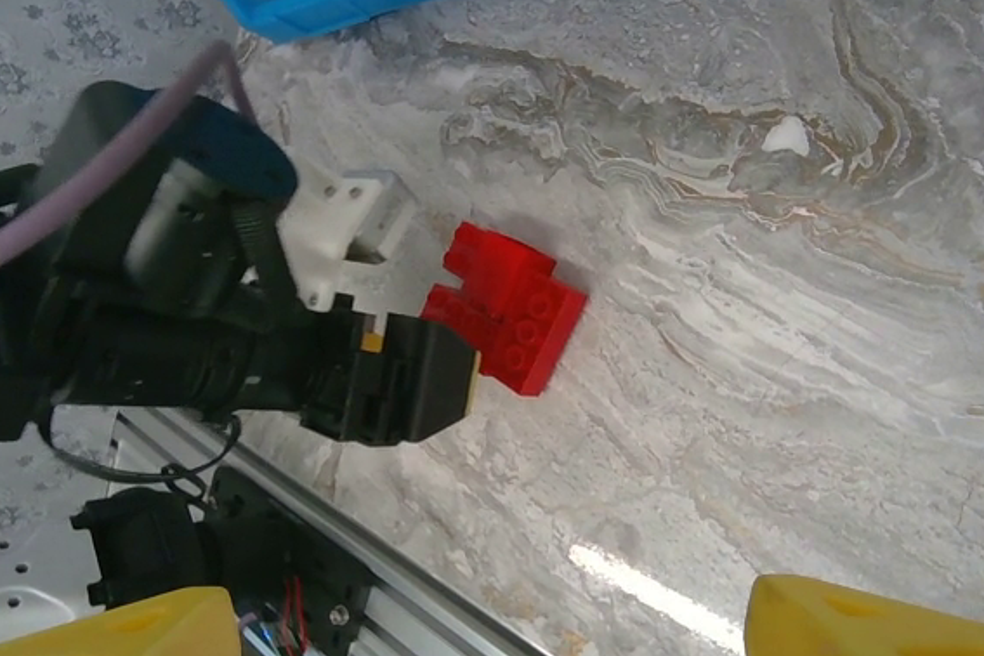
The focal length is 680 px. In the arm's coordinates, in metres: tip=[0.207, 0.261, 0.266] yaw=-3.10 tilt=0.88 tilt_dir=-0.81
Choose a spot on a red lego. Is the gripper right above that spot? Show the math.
Red lego: pixel (512, 313)
Going straight down, the gripper lands at: (859, 512)
Offset right in the image: about -0.156 m
Offset up in the image: about 0.109 m
Image right, in the arm's axes = (cos(yaw), sin(yaw)) = (cos(-3.10), sin(-3.10)) = (-0.999, -0.042)
Image up, in the arm's axes = (-sin(yaw), cos(yaw)) = (0.042, -0.999)
Move = offset right * image right + offset up * image up = -0.156 * (-0.999, -0.042) + 0.109 * (0.042, -0.999) = (0.160, -0.102) m
Target = tip + move = (0.207, 0.261) + (0.160, -0.102) = (0.367, 0.159) m
Length of the move = sqrt(0.160^2 + (-0.102)^2) = 0.190 m
Lined up (within 0.02 m)? 0.190 >= 0.02, so no
